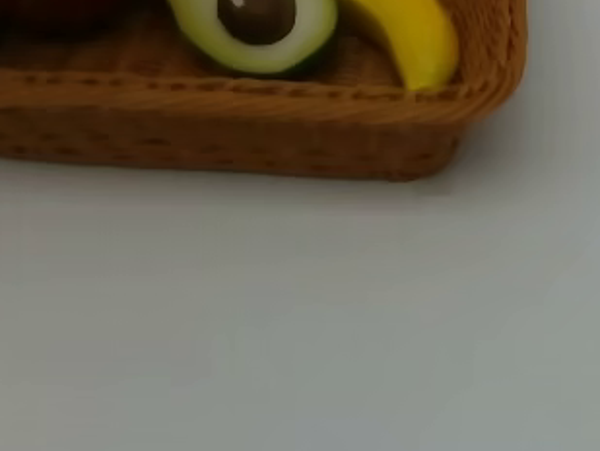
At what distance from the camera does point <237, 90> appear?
Estimated at 50.5 centimetres.

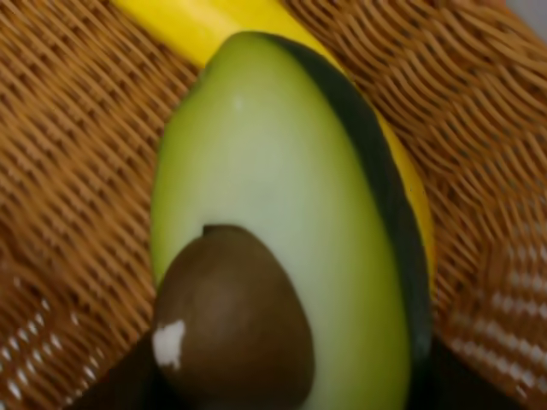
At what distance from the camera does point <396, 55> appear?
Estimated at 17.6 centimetres.

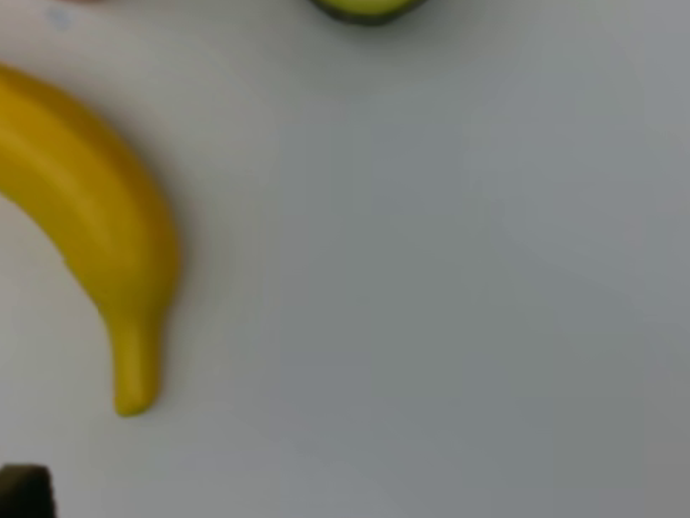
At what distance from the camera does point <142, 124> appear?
Estimated at 28.2 centimetres.

